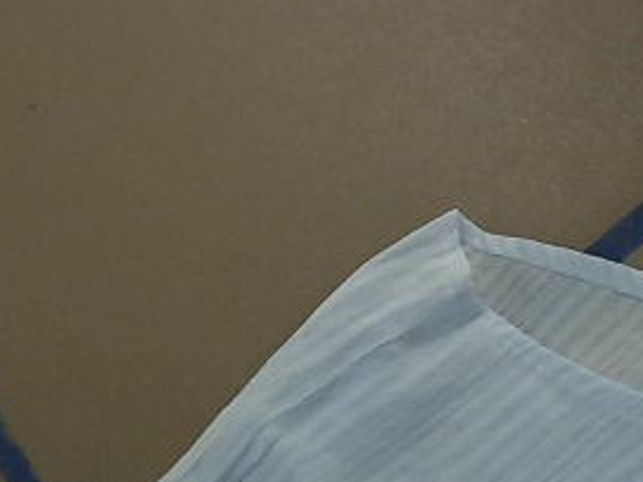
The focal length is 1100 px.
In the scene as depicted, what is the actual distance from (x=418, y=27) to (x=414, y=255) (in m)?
0.09

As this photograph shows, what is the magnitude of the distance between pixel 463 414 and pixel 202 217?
117 mm

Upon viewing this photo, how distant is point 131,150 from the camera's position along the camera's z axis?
390mm

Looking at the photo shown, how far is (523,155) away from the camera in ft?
1.11

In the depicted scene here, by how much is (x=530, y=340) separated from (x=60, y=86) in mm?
205

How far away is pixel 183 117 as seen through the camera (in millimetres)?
388

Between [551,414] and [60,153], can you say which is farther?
[60,153]

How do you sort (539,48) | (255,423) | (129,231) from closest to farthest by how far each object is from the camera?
(255,423)
(539,48)
(129,231)

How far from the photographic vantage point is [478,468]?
0.30 metres

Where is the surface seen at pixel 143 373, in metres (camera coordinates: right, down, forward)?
(-0.057, 0.043, 0.353)

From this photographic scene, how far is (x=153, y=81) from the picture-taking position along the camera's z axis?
1.308 ft

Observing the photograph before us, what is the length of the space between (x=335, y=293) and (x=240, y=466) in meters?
0.06

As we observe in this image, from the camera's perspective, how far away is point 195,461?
0.32m

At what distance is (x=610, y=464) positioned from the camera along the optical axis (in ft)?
0.94

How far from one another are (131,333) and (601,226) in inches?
6.05

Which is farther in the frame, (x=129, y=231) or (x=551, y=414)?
(x=129, y=231)

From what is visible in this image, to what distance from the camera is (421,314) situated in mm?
319

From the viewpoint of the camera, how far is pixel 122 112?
398 millimetres

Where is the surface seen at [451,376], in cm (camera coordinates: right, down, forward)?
(3.7, 3.9, 31.0)

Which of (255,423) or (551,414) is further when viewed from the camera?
(255,423)

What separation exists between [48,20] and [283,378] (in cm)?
18.6

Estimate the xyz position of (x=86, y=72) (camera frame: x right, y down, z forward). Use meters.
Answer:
(-0.086, -0.062, 0.411)

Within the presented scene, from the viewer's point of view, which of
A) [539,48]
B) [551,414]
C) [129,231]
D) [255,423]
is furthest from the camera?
[129,231]
